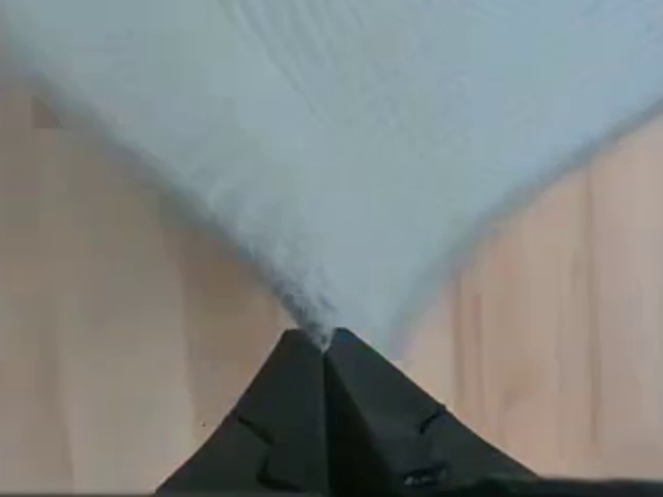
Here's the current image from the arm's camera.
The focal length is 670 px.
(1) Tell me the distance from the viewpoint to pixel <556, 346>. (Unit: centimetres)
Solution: 30.6
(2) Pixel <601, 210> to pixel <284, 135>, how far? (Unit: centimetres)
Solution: 15.1
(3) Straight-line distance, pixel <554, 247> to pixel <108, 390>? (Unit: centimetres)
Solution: 19.4
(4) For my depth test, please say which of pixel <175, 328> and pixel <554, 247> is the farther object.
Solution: pixel <554, 247>
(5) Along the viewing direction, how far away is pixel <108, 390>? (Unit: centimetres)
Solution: 22.7
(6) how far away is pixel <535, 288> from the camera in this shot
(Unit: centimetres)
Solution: 30.0
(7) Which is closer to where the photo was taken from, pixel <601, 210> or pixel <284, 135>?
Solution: pixel <284, 135>
